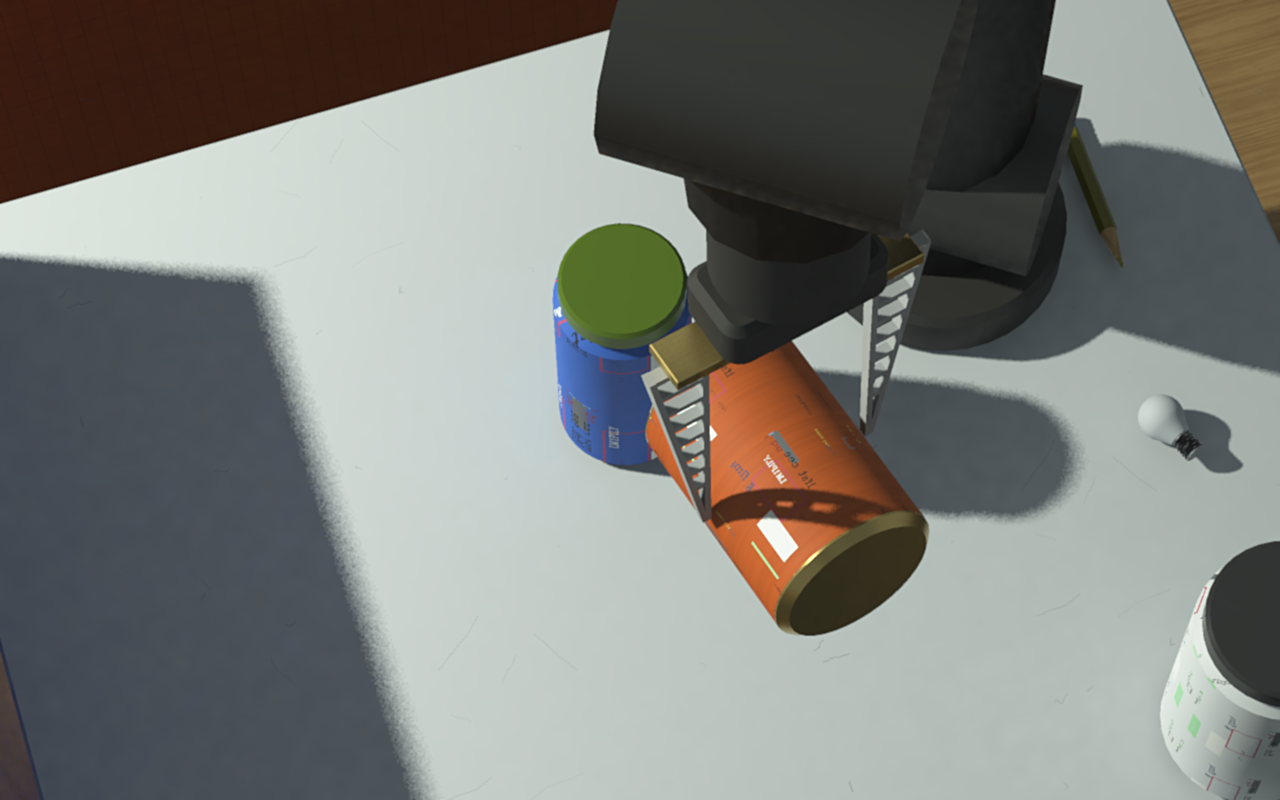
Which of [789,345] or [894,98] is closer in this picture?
[894,98]

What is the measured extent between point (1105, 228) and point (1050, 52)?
117 mm

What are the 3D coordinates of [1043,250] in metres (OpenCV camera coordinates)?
(0.211, -0.078, 1.879)

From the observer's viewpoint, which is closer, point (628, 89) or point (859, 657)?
point (628, 89)

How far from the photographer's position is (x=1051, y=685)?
71.44 inches

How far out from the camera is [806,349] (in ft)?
6.216

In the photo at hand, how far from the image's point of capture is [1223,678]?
5.502 ft

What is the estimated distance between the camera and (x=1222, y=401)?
1.881 meters

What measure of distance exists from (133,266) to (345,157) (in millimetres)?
129

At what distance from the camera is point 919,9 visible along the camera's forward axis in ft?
3.888

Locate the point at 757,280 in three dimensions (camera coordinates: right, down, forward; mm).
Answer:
(43, -43, 1301)

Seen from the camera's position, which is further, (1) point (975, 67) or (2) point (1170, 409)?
(2) point (1170, 409)

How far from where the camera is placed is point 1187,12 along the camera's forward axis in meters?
2.955

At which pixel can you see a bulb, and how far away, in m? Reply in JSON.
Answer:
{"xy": [1168, 425], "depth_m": 1.852}

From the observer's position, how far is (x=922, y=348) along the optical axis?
1.889m

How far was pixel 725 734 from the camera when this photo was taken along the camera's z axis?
5.920 ft

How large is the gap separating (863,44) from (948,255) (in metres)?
0.676

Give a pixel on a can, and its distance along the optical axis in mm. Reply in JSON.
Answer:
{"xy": [801, 496], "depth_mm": 1431}

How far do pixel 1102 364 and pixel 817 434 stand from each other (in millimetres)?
477
